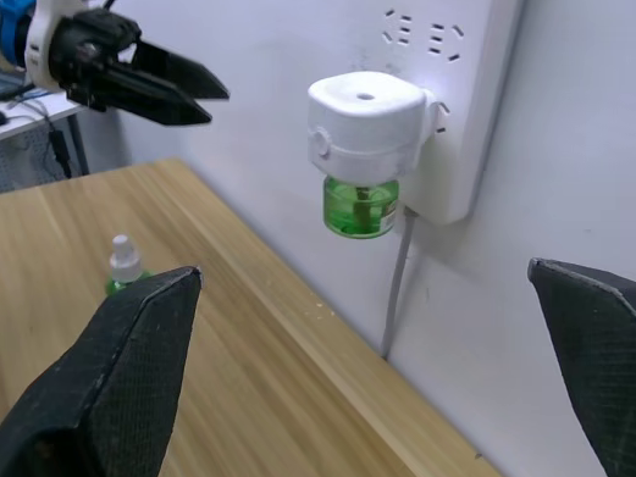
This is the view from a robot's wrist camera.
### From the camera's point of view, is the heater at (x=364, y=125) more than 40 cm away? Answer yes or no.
no

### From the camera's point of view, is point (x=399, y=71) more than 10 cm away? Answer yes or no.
yes

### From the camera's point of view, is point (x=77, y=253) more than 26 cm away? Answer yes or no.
yes

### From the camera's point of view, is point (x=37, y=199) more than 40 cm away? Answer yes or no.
yes

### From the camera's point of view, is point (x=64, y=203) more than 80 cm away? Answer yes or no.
no

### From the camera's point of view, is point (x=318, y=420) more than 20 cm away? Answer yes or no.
yes

